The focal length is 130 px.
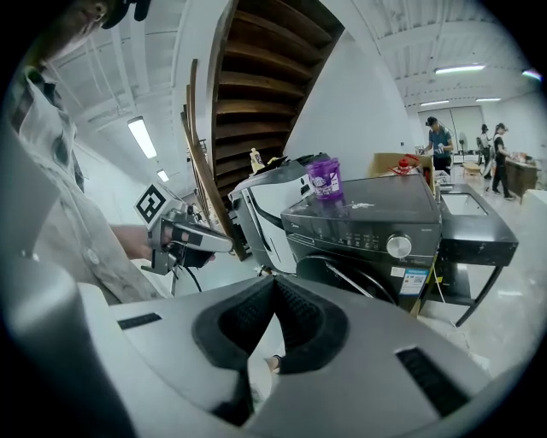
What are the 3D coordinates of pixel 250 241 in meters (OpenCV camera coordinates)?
(-0.244, 0.310, 1.321)

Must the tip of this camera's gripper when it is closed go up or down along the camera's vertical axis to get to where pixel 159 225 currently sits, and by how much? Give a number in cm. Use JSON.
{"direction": "up", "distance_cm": 3.1}

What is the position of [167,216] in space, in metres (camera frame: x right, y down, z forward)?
(-0.179, 0.008, 0.182)

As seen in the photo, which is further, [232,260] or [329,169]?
[232,260]

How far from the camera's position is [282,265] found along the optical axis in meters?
1.136

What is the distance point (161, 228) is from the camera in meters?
0.169

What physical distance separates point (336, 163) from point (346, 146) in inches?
51.10

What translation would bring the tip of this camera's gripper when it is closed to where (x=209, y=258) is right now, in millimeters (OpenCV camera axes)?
(-131, 47, 144)

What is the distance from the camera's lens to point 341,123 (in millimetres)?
1404

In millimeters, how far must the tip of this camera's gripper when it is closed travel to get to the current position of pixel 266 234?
996

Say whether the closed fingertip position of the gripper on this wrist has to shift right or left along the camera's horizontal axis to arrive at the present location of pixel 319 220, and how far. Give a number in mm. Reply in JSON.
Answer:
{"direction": "right", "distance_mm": 176}

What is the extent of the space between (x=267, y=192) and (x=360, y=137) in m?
1.452

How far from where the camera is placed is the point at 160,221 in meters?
0.169

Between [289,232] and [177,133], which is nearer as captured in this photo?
[289,232]

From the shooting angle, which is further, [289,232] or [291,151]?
[291,151]

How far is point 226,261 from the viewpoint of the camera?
85.35 inches

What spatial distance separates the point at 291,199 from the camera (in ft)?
3.052

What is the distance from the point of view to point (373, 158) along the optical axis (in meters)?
1.073

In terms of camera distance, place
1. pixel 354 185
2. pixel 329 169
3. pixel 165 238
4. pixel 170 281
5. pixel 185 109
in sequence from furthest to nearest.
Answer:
pixel 170 281
pixel 185 109
pixel 354 185
pixel 329 169
pixel 165 238

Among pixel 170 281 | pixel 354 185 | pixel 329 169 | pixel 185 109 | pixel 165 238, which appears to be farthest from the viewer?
pixel 170 281

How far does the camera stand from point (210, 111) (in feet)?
3.302

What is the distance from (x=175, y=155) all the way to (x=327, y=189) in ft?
13.794

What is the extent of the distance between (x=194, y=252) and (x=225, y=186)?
1.968 metres

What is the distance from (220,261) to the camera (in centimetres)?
221.7

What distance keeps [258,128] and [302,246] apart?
1.746 m

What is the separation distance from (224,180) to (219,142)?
638 mm

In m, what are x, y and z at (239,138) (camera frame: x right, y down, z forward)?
(-0.474, -1.023, 1.604)
